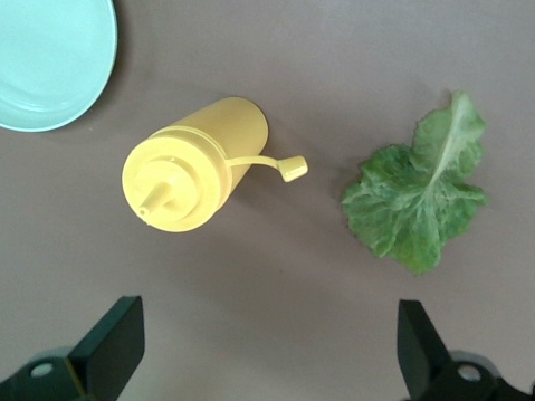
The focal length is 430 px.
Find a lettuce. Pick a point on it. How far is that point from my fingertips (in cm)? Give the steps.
Where the fingertips would meet: pixel (274, 310), depth ≈ 16.4 cm
Lettuce: pixel (417, 201), depth ≈ 39.2 cm
Ahead = object depth − fingertip depth = 39.2 − 16.4 = 22.8 cm
Right of the fingertips ≈ 11.4 cm
Down from the fingertips ≈ -1.5 cm
Straight-line distance = √(ahead² + right² + down²) = √(22.8² + 11.4² + (-1.5)²) = 25.5 cm
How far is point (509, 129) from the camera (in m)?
0.383
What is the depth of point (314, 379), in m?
0.478
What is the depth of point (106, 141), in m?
0.435
